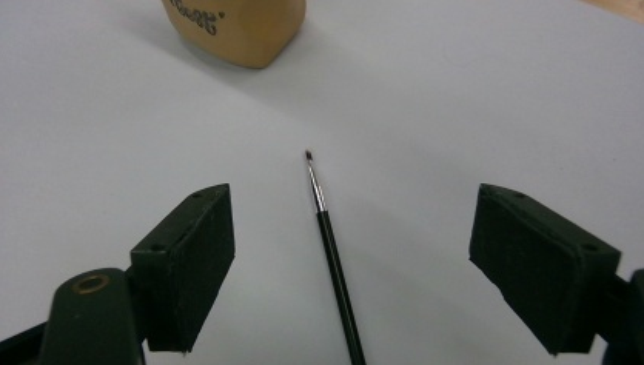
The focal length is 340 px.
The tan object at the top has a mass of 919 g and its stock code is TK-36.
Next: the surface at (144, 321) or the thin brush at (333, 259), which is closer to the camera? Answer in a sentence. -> For the surface at (144, 321) versus the thin brush at (333, 259), closer to the camera is the surface at (144, 321).
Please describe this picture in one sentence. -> A thin brush with a black handle and a silver metal collar lies on a white surface between two dark gripper jaws, with part of a tan object with dark lettering at the top.
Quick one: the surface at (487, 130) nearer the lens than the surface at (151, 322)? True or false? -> False.
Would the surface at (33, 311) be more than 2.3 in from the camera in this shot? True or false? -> True.
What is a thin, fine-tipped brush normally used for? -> It is normally used for applying paint or makeup in fine detail.
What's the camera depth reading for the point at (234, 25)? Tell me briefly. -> The depth of the point at (234, 25) is 6.8 in.
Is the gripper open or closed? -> The gripper is open.
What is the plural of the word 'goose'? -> The plural of 'goose' is 'geese'.
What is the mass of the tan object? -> The mass of the tan object is 919 g.
